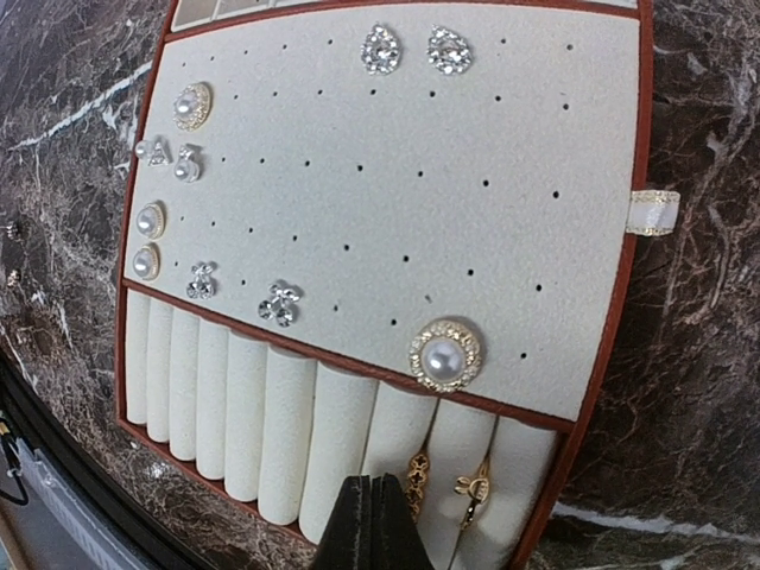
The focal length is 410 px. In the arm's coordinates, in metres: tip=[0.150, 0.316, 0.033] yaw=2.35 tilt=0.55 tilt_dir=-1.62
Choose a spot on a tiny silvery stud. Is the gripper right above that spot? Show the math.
Tiny silvery stud: at (449, 54)
Going straight down, the gripper lands at: (400, 454)
Gap right in the picture ≈ 0.021 m
Gap up in the picture ≈ 0.103 m
Picture right, in the arm's axes = (cos(yaw), sin(yaw)) = (cos(2.35), sin(2.35)) = (-0.703, 0.711)
Picture up, in the arm's axes = (-sin(yaw), cos(yaw)) = (-0.711, -0.703)
Move = gap right × picture right + gap up × picture up = 0.021 × (-0.703, 0.711) + 0.103 × (-0.711, -0.703) = (-0.088, -0.057) m
Target = tip + move = (0.150, 0.316) + (-0.088, -0.057) = (0.062, 0.259) m
Distance to move = √((-0.088)² + (-0.057)²) = 0.105 m
Lined up (within 0.02 m)? 0.105 ≥ 0.02, so no
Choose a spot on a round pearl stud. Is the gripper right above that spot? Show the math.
Round pearl stud: at (146, 266)
Going straight down, the gripper lands at: (400, 454)
Gap right in the picture ≈ -0.079 m
Gap up in the picture ≈ 0.057 m
Picture right, in the arm's axes = (cos(yaw), sin(yaw)) = (cos(2.35), sin(2.35)) = (-0.703, 0.711)
Picture up, in the arm's axes = (-sin(yaw), cos(yaw)) = (-0.711, -0.703)
Move = gap right × picture right + gap up × picture up = -0.079 × (-0.703, 0.711) + 0.057 × (-0.711, -0.703) = (0.015, -0.096) m
Target = tip + move = (0.150, 0.316) + (0.015, -0.096) = (0.165, 0.220) m
Distance to move = √(0.015² + (-0.096)²) = 0.097 m
Lined up (within 0.02 m)? 0.097 ≥ 0.02, so no
